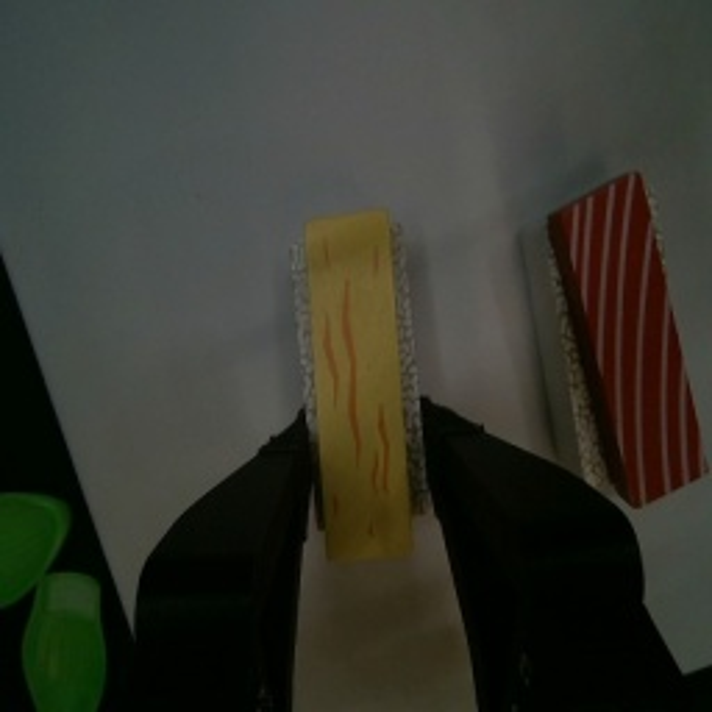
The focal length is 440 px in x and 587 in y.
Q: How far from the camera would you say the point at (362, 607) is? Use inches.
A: Around 6.6 inches.
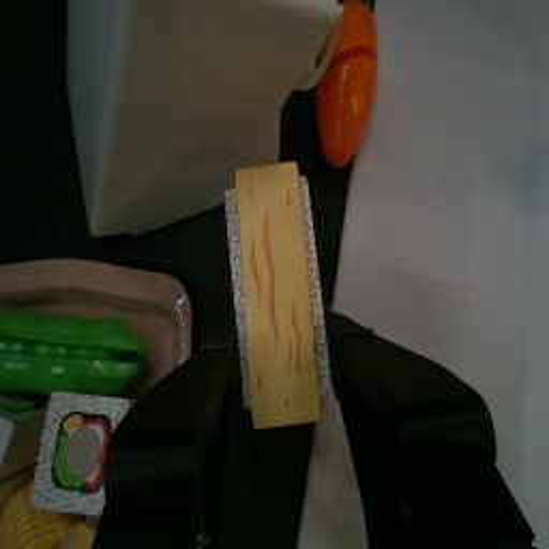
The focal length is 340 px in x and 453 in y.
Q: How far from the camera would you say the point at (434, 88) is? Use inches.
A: Around 7.7 inches.
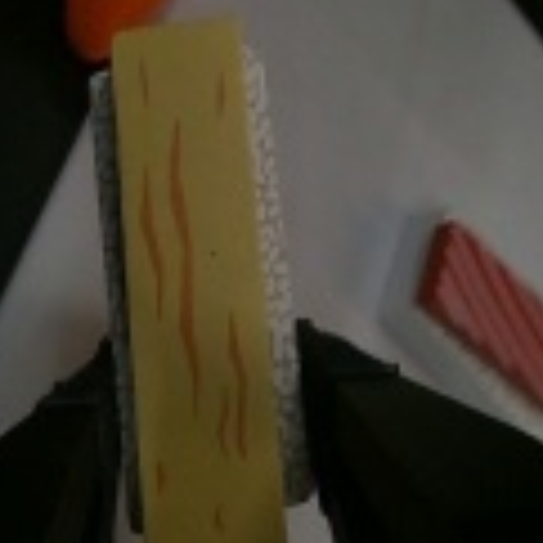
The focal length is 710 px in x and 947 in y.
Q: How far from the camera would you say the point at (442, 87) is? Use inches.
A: Around 10.9 inches.
